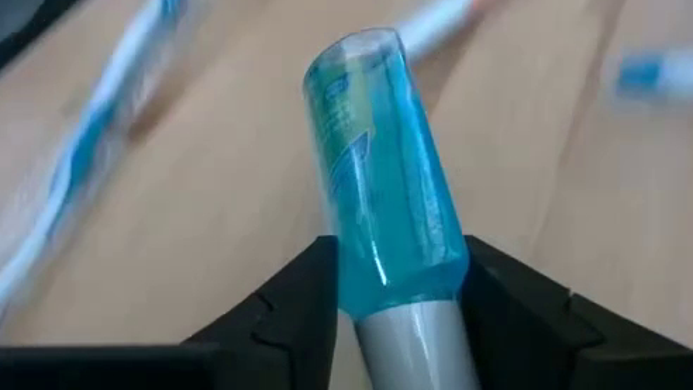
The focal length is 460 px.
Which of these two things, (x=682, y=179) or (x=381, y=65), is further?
(x=682, y=179)

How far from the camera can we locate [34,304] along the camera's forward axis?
15.1cm

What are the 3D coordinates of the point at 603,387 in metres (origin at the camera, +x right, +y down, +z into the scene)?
(0.030, 0.022, 0.053)

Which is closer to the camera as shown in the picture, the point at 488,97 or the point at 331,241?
the point at 331,241

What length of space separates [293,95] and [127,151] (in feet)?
0.225

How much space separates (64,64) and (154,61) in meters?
0.049

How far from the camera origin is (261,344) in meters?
0.059

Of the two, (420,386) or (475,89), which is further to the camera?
(475,89)

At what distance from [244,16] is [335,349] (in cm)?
15.4

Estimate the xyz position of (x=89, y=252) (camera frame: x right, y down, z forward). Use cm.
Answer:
(-8.9, 2.0, 15.8)

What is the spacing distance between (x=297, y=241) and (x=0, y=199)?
4.77 inches

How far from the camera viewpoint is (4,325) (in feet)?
0.489

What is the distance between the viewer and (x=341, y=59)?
0.376 ft

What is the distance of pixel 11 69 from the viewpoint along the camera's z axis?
0.692 feet

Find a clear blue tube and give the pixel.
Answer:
(383, 173)

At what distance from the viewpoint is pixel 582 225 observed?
0.450 feet

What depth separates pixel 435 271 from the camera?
0.298ft

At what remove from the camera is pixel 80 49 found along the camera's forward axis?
0.211 meters
